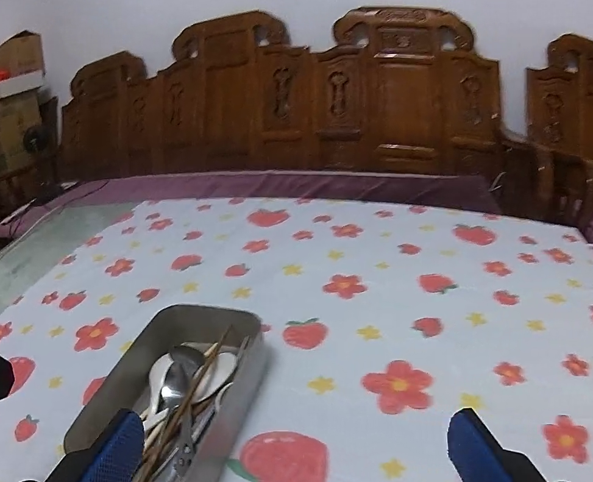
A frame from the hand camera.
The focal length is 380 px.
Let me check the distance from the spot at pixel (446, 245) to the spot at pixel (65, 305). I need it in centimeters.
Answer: 62.1 centimeters
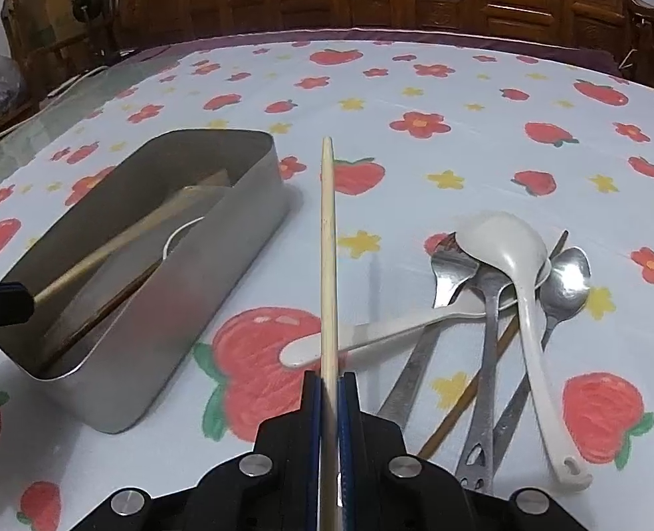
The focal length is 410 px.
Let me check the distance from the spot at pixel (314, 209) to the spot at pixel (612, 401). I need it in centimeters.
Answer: 22.5 centimeters
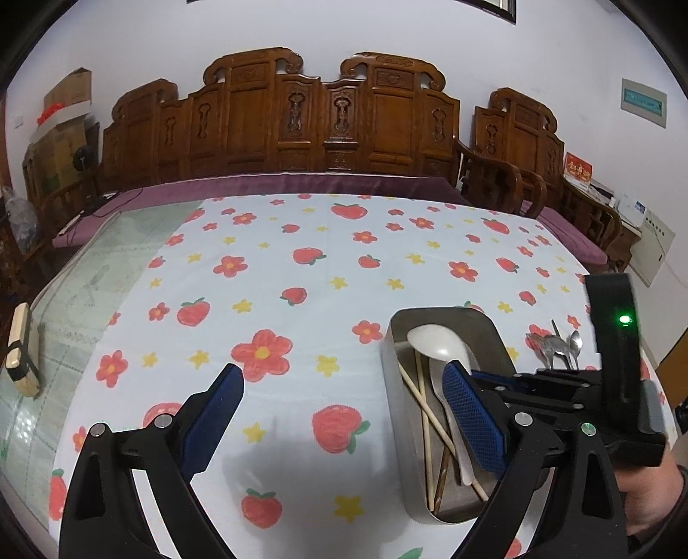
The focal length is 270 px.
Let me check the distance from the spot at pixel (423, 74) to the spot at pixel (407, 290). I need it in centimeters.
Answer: 126.3 centimeters
